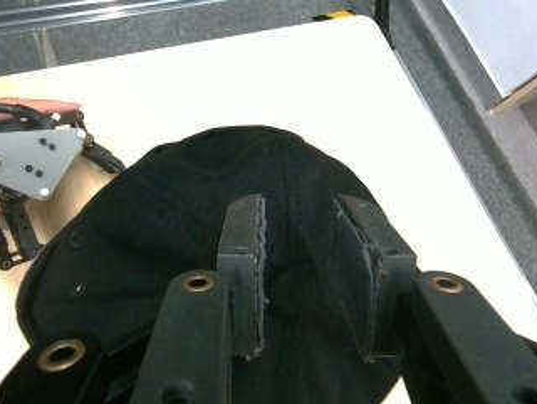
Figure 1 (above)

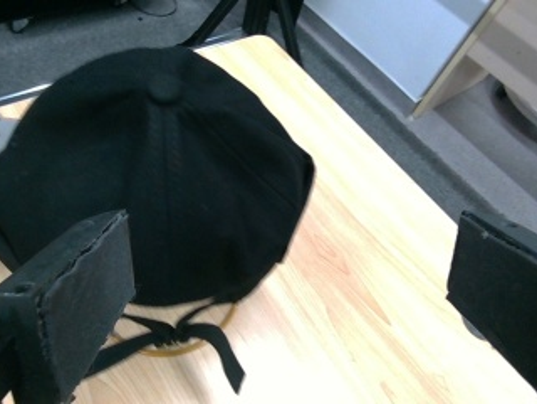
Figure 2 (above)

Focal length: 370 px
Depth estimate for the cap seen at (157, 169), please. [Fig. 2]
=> 16.4 cm
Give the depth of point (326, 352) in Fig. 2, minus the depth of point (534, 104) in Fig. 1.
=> -106.0 cm
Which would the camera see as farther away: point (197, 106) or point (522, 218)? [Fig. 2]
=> Point (522, 218)
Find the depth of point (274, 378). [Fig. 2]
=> 35.5 cm
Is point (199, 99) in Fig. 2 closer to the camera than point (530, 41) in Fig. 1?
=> Yes
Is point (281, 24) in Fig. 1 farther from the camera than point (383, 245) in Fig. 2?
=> Yes
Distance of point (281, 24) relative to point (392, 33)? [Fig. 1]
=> 43.1 cm
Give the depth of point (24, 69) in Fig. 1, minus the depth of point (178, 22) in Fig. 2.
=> -53.6 cm
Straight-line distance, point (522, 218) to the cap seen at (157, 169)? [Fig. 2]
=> 157.4 cm
